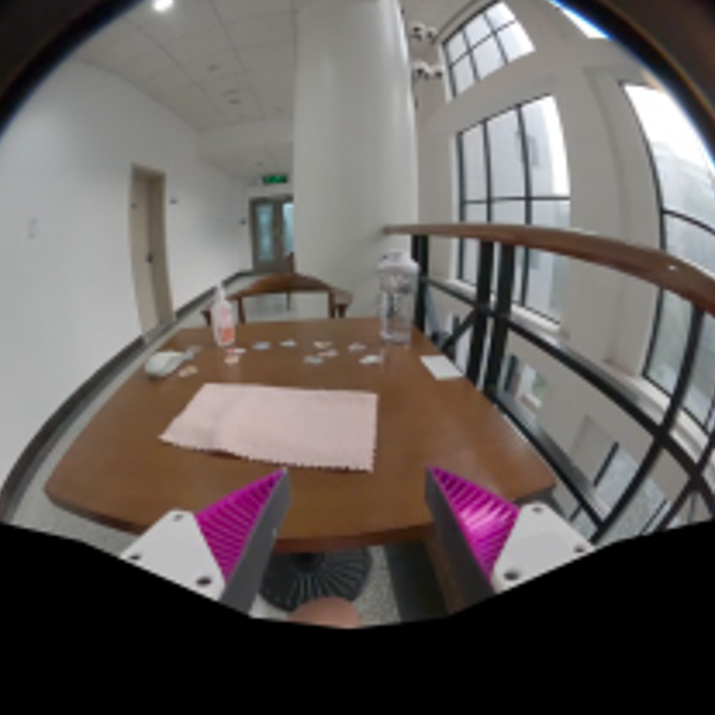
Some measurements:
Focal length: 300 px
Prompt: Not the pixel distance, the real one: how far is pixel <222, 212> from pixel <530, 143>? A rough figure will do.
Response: Approx. 654 cm.

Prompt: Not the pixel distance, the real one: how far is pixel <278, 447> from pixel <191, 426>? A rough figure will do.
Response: Approx. 15 cm.

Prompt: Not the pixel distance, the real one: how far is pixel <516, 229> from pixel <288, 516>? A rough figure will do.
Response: Approx. 63 cm.

